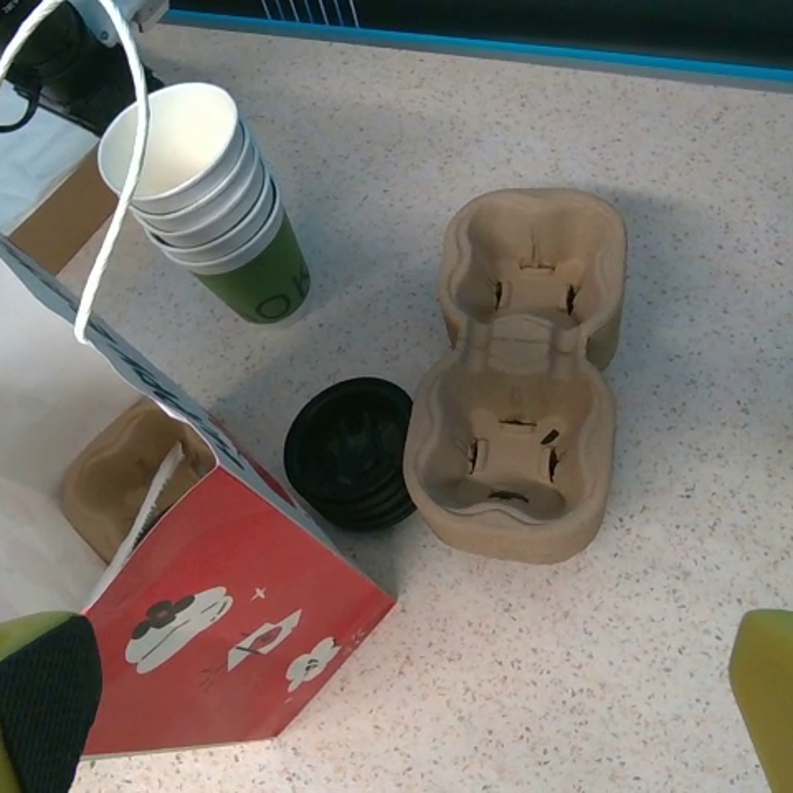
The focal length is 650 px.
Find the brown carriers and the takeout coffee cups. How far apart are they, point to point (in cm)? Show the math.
Brown carriers: pixel (521, 384), depth ≈ 35.4 cm
Takeout coffee cups: pixel (207, 184), depth ≈ 36.1 cm
Offset across the image ≈ 20.7 cm
Depth offset = 36.1 - 35.4 = 0.7 cm
Distance = √(offset across the image² + depth offset²) = √(20.7² + 0.7²) = 20.7 cm
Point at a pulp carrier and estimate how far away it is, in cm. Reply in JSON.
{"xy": [121, 483], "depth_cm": 44.1}
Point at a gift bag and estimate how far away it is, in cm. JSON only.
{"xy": [227, 622], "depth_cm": 24.0}
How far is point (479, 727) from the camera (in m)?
0.368
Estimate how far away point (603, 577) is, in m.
0.387
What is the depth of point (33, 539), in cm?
35.4
